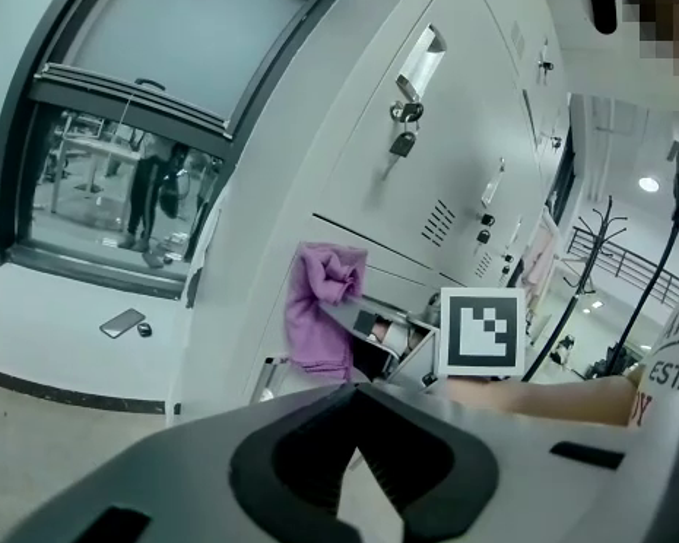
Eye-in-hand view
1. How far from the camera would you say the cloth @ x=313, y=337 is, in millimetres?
Along the camera's viewing axis, the cloth @ x=313, y=337 is 234 millimetres out.
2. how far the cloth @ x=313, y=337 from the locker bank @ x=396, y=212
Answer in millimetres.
In the real scene, the cloth @ x=313, y=337 and the locker bank @ x=396, y=212 are separated by 182 millimetres, point to point.
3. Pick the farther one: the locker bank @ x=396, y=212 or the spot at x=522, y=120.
In this photo, of the locker bank @ x=396, y=212 and the spot at x=522, y=120, the more distant one is the spot at x=522, y=120.
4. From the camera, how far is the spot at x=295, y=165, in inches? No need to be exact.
The spot at x=295, y=165 has a depth from the camera of 8 inches.
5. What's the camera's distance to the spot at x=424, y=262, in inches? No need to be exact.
Measured from the camera, the spot at x=424, y=262 is 14 inches away.
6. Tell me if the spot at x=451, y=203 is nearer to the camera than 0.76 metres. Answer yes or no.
yes
